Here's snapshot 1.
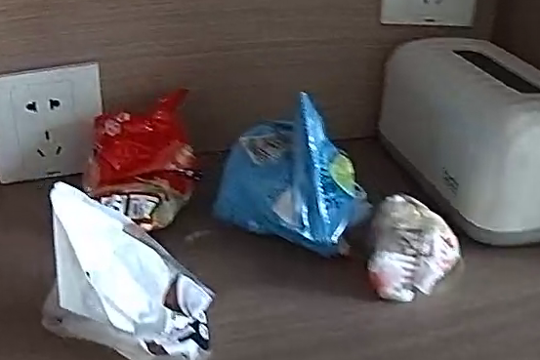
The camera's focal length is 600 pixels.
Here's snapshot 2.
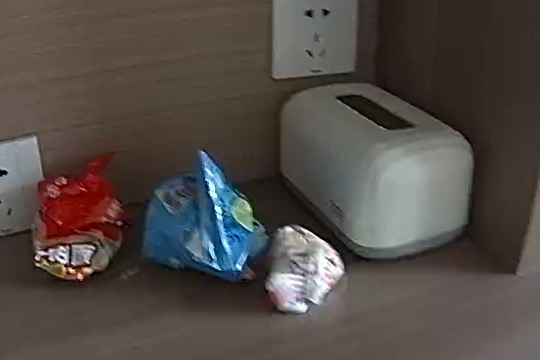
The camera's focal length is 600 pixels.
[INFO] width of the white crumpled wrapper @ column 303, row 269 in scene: 5cm
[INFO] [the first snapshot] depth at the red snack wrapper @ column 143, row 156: 37cm
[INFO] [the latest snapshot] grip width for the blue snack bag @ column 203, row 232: 8cm
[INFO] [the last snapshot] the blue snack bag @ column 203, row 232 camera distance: 41cm
